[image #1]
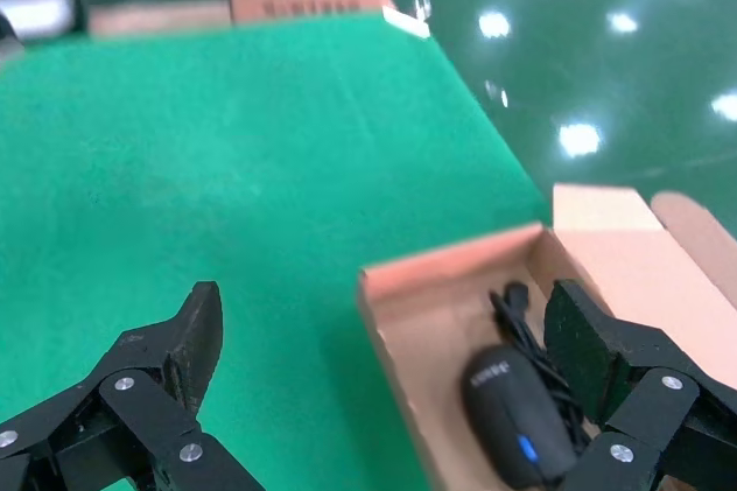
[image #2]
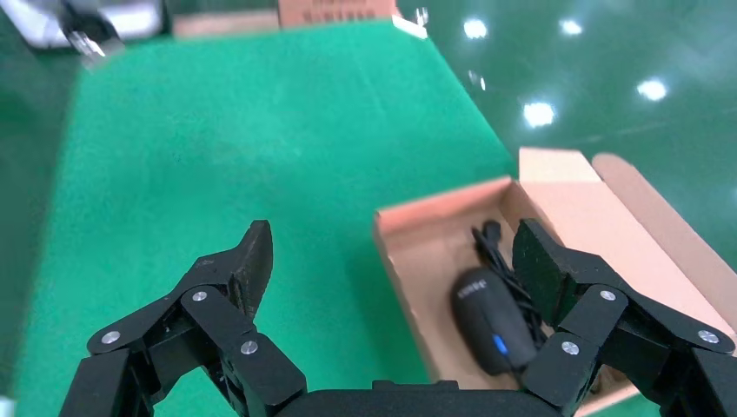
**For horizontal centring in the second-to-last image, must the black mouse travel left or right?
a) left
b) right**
a

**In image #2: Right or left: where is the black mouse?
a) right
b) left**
a

